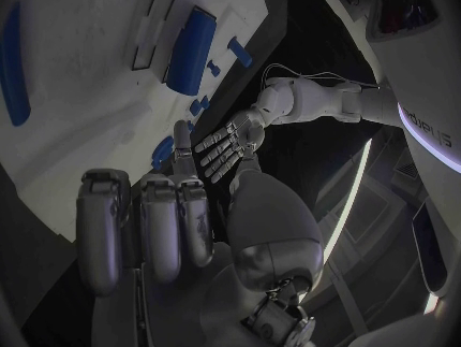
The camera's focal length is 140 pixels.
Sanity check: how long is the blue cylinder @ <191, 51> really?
That's around 6.3 centimeters.

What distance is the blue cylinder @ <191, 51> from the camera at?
Close to 11.1 centimeters.

